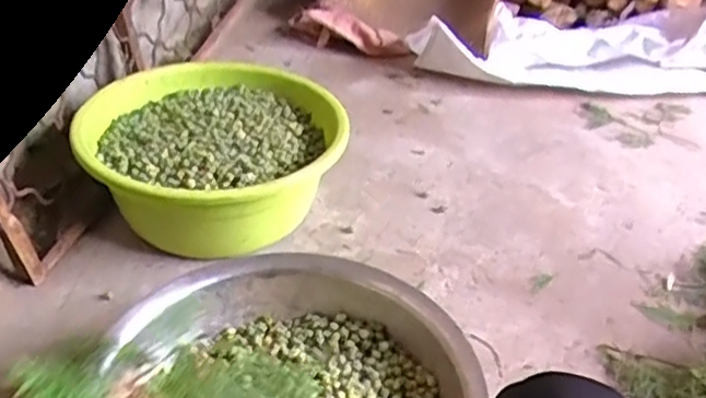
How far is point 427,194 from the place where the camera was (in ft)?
4.134

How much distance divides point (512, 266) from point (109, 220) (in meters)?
0.668

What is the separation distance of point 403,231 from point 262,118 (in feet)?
1.038

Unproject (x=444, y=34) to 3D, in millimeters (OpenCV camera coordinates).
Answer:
(206, -370, 1513)

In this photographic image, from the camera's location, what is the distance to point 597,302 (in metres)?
1.037

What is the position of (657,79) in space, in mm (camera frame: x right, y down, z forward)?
(765, -301, 1688)

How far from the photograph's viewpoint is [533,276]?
1104 millimetres

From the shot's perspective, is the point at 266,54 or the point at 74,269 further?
the point at 266,54

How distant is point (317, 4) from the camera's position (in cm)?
177.5

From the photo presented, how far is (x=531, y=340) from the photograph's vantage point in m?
0.984

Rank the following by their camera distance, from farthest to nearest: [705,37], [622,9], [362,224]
1. [622,9]
2. [705,37]
3. [362,224]

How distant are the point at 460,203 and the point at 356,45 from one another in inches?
25.66

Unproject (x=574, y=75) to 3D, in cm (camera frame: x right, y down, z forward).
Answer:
(56.2, -31.2, 170.5)

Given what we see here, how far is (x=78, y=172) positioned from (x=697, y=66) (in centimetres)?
145.5

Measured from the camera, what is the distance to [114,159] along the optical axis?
1.070 metres

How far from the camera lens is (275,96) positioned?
124.7cm

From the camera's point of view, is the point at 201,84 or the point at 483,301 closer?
the point at 483,301

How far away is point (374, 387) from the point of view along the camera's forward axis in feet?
2.667

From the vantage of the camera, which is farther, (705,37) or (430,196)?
(705,37)

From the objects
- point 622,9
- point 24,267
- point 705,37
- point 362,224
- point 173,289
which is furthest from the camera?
point 622,9

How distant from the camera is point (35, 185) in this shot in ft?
3.462

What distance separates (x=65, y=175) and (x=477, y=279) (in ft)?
2.205

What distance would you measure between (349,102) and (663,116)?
2.373 feet
